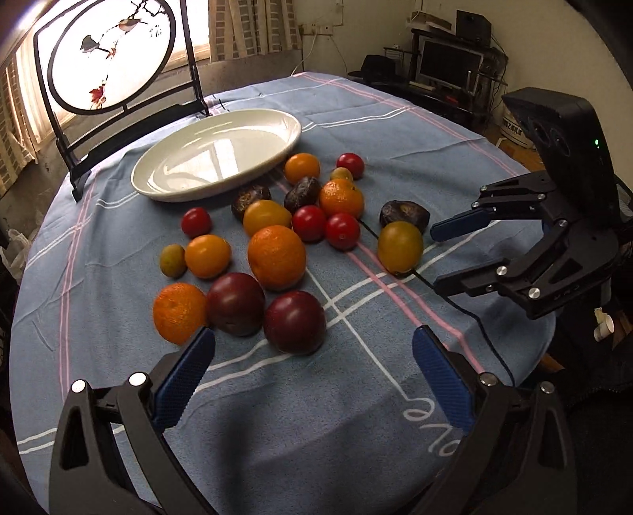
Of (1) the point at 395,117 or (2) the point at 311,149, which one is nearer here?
(2) the point at 311,149

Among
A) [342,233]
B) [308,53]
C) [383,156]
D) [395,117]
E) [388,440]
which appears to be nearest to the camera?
[388,440]

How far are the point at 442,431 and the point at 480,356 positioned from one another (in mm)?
56

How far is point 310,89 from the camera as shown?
0.549m

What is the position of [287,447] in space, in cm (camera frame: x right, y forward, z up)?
(-1.5, 10.6, -10.4)

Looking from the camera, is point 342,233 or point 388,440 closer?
point 388,440

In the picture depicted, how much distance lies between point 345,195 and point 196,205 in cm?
16.9

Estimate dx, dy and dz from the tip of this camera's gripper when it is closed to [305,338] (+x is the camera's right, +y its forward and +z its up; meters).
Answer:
(-0.004, 0.002, -0.009)

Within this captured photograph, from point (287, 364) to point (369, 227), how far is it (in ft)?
0.462

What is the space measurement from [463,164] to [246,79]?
116.3 centimetres

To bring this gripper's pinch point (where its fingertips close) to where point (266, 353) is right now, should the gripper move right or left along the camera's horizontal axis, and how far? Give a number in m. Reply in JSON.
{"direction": "left", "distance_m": 0.030}

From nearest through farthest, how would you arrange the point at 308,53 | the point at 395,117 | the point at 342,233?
1. the point at 342,233
2. the point at 395,117
3. the point at 308,53

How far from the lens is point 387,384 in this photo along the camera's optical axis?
0.421 ft

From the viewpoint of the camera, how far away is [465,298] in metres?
0.158

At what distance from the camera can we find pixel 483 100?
89.3 centimetres

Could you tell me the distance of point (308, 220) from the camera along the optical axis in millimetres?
197

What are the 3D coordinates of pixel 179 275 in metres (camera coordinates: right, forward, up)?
(-0.118, 0.192, -0.013)

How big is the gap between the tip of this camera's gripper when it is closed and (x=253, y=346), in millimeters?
49

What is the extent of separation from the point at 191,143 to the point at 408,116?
0.414 m

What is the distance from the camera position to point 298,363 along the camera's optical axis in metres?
0.142

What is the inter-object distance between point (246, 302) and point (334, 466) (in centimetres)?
11.1

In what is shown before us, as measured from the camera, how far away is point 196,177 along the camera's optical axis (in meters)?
0.281

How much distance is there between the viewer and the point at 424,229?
8.07 inches

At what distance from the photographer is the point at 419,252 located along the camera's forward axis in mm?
170

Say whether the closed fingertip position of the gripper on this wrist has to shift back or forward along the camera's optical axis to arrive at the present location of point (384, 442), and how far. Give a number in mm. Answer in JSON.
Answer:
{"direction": "back", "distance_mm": 26}

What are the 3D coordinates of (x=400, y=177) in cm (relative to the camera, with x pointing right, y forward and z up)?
(10.5, 26.8, 10.0)

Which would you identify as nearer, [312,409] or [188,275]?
[312,409]
